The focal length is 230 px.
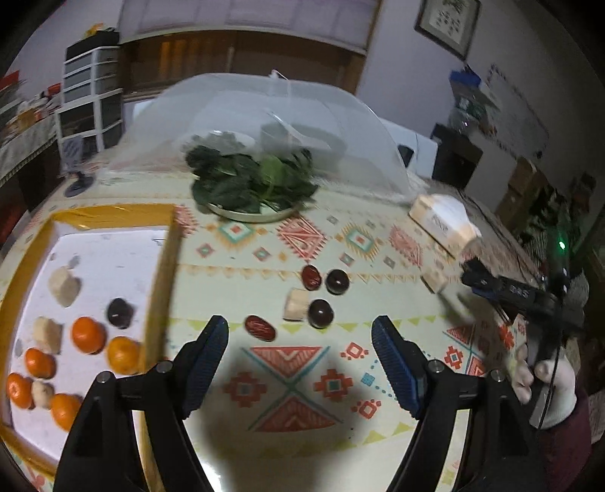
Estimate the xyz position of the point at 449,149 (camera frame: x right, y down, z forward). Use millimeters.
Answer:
(998, -715, 1201)

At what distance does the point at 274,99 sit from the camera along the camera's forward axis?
430 millimetres

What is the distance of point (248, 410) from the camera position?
15.7 cm

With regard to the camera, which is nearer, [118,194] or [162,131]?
[118,194]

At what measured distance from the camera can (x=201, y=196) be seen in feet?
0.99

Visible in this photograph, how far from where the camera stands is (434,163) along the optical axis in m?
0.94

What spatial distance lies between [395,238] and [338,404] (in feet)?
0.96

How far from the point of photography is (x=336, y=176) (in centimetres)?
44.0

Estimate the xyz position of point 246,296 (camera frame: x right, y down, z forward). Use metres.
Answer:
(-0.057, 0.042, 0.238)

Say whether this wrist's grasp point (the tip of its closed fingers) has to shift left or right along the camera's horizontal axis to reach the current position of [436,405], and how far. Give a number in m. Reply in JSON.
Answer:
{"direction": "right", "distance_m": 0.042}

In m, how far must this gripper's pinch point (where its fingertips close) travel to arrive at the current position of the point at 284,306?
0.11

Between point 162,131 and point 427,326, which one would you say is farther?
point 162,131

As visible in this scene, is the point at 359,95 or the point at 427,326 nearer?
the point at 427,326

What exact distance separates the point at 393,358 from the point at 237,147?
519 mm

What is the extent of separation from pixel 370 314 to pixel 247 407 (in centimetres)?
16.7

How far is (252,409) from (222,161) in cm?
31.5

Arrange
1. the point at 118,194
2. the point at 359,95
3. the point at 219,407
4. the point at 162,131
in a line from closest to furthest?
1. the point at 219,407
2. the point at 118,194
3. the point at 162,131
4. the point at 359,95

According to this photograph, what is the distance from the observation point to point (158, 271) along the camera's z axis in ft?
0.60

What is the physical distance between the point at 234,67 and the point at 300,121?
1.09m

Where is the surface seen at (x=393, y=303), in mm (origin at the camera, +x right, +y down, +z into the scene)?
(116, 59, 273)

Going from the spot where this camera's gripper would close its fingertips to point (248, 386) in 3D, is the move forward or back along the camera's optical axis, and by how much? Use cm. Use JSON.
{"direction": "forward", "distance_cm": 4.2}

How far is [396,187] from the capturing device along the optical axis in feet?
1.48

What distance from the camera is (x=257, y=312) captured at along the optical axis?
22.8 centimetres

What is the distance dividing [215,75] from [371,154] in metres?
0.39

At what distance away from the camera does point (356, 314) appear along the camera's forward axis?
0.25m

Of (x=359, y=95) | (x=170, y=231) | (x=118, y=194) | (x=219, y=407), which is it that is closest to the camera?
(x=219, y=407)

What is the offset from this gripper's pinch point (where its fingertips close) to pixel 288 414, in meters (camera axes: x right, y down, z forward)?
(-0.010, 0.096, 0.031)
